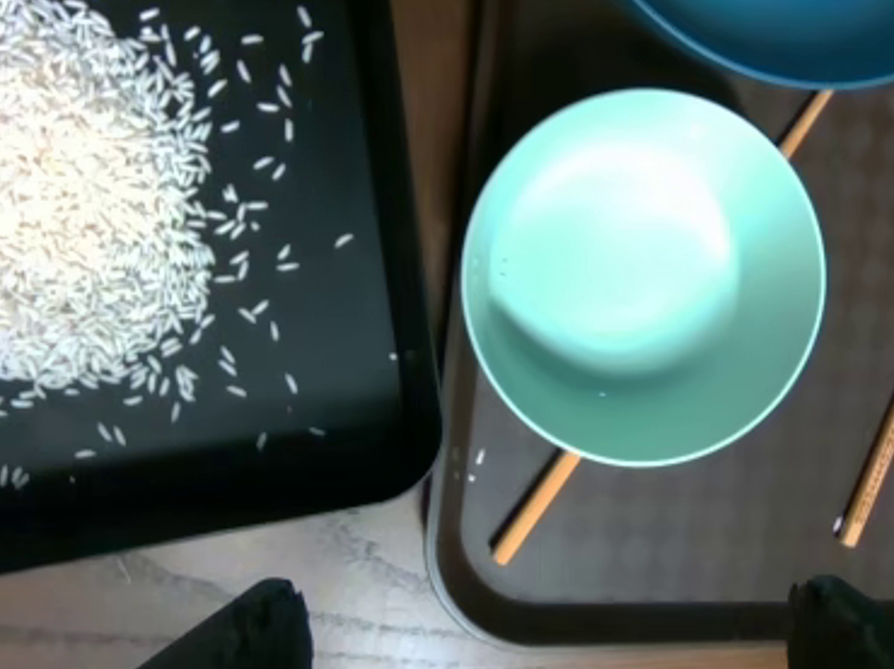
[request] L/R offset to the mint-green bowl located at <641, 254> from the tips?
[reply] 3.7 centimetres right, roughly.
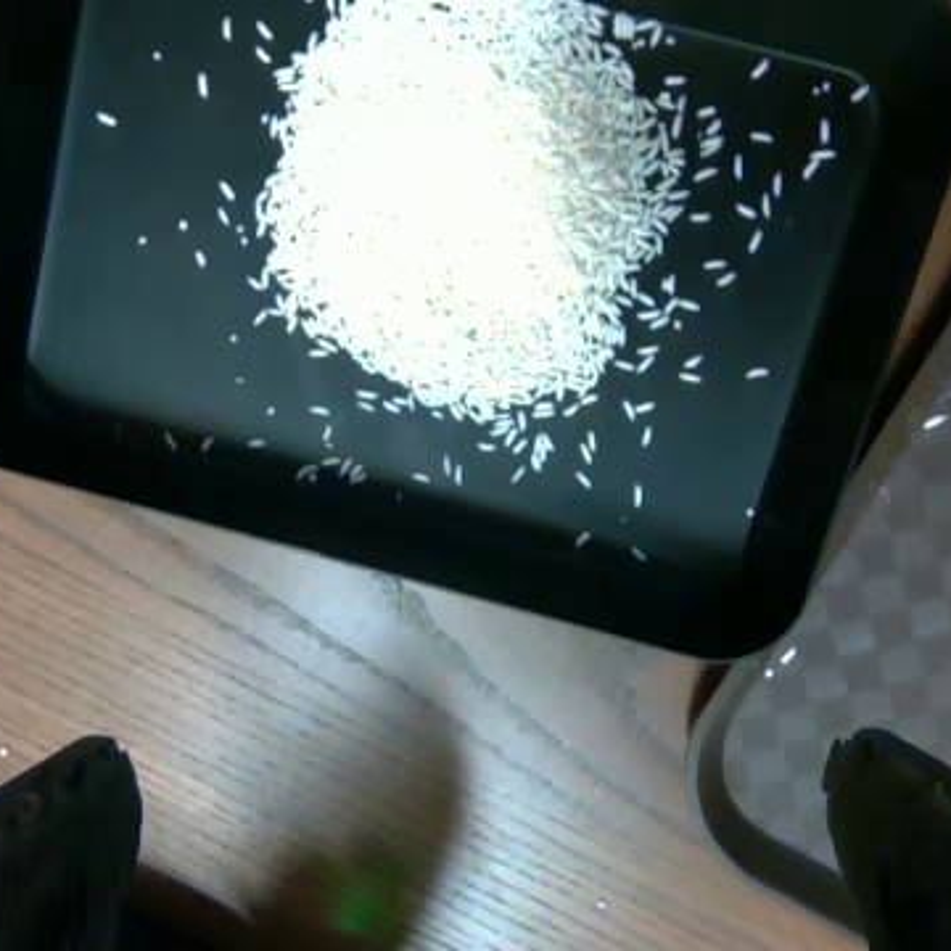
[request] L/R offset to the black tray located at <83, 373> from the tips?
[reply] 13.1 centimetres left, roughly.
